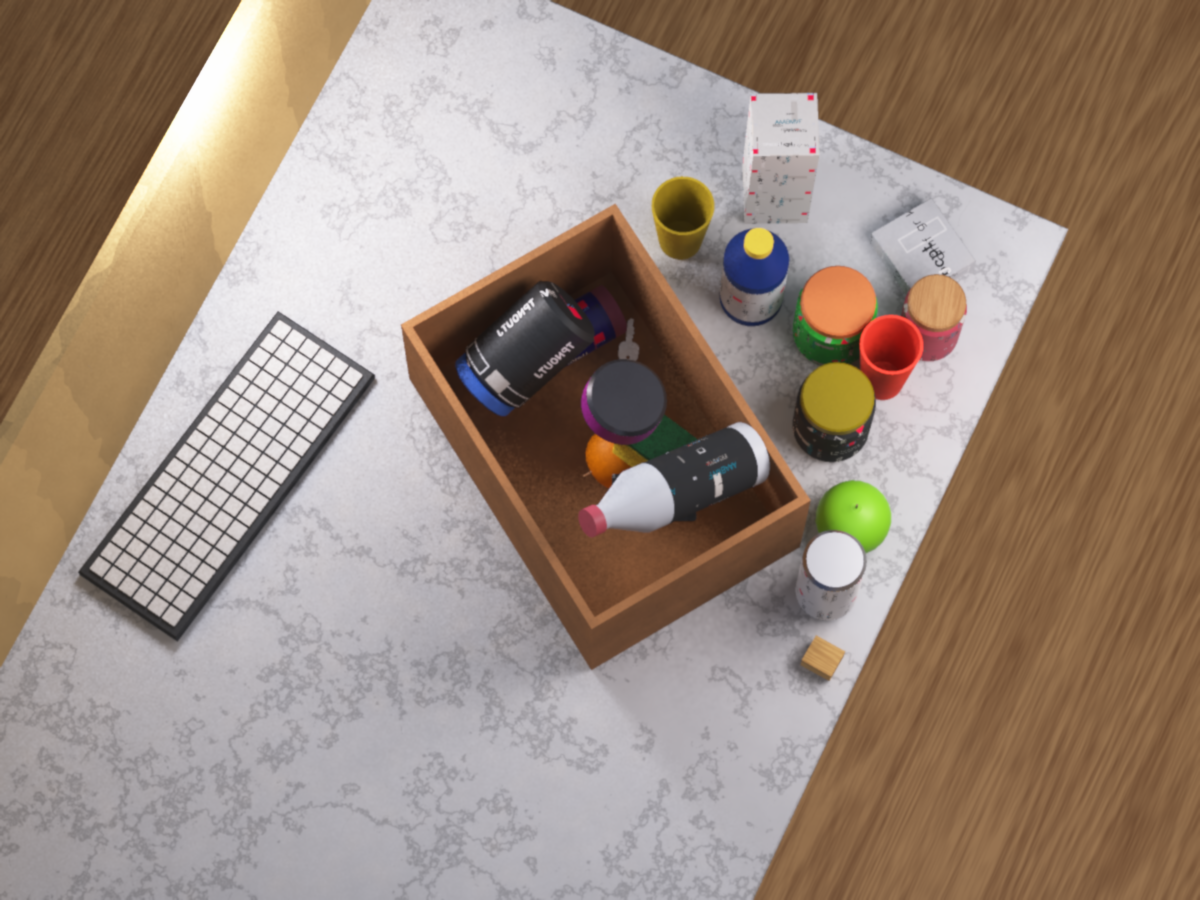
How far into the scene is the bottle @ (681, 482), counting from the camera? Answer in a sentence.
Its depth is about 3.24 m.

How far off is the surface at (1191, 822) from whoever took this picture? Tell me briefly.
Close to 4.25 m.

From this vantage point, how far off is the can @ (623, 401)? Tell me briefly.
About 3.33 m.

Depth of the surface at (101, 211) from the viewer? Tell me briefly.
Roughly 4.51 m.

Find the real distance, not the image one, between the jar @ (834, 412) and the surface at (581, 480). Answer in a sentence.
It's about 0.29 m.

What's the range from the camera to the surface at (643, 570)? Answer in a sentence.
The camera is 3.42 m from the surface at (643, 570).

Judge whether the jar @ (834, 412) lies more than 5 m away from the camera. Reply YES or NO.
NO

